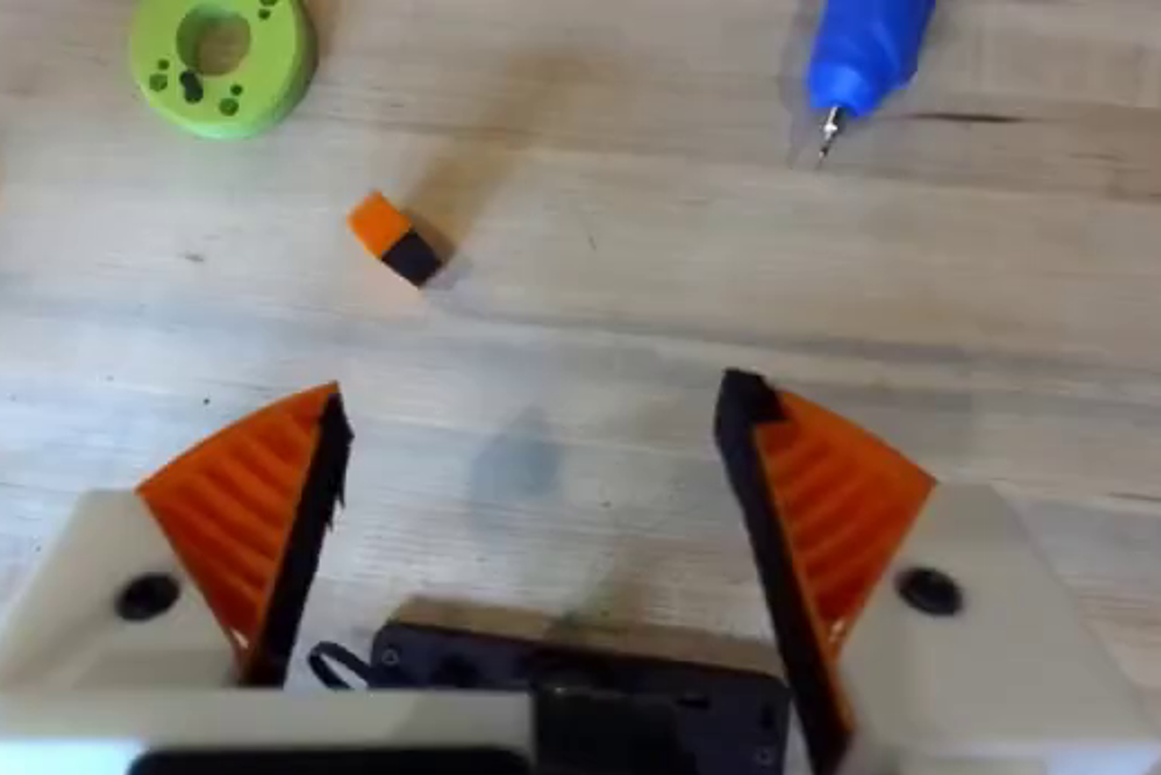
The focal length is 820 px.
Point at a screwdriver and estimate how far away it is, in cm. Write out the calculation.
Pixel: (887, 41)
Edge pixels: (811, 62), (897, 87)
Size in pixels = sqrt((897 - 811)**2 + (87 - 62)**2) = 90 px
True size ~ 4.1 cm
Distance = focal length * true size / size in pixels = 820 * 4.1 / 90 = 37.4 cm
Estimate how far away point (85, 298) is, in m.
0.439
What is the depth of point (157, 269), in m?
0.438
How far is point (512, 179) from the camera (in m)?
0.429
